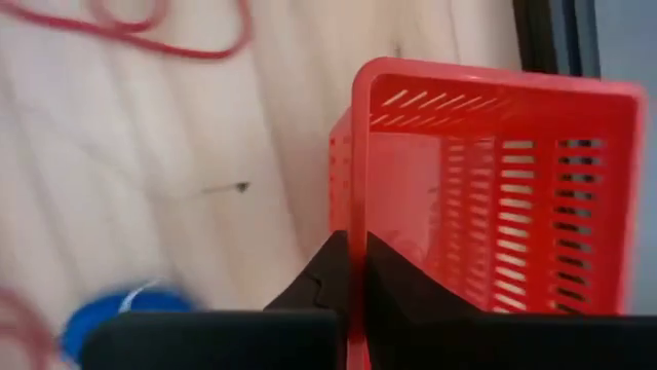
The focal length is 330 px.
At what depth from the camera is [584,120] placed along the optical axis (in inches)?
4.81

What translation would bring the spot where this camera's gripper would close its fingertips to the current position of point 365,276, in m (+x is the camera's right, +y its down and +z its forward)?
(0.000, 0.004, -0.024)

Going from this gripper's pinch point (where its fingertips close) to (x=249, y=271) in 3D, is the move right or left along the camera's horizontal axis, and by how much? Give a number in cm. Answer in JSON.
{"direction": "left", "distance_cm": 4.5}

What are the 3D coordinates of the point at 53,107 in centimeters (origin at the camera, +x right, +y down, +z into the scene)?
(-10.7, -3.1, 12.9)

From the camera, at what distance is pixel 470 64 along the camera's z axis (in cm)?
16.2

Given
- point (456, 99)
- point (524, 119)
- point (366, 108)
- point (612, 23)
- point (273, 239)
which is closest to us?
point (366, 108)

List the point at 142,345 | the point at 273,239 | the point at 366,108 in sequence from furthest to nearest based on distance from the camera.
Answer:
the point at 273,239
the point at 366,108
the point at 142,345

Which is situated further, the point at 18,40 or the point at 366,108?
the point at 18,40

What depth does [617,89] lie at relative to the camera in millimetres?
104

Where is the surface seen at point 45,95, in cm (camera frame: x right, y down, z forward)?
(-10.9, -3.6, 12.8)

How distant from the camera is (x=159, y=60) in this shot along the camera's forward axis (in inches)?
5.29

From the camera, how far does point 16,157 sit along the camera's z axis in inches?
5.04

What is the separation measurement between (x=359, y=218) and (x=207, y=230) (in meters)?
0.086

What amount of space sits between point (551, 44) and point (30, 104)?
8.85 inches

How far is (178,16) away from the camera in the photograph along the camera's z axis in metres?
0.134

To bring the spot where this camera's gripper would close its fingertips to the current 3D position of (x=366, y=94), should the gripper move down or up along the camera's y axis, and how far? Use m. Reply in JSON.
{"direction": "up", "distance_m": 0.042}

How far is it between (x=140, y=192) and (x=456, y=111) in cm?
13.0

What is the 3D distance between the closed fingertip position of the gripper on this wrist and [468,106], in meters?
0.061

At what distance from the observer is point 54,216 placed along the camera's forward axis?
5.23 inches

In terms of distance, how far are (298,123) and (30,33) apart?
0.107 m

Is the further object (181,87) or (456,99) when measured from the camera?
(181,87)

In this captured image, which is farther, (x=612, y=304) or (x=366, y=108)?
(x=612, y=304)

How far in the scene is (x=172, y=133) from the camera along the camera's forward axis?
138mm

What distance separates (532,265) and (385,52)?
115 mm

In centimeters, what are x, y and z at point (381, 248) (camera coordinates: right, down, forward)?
(1.5, 1.6, 9.0)

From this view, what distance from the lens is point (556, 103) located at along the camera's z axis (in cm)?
10.9

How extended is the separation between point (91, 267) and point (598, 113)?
0.670 ft
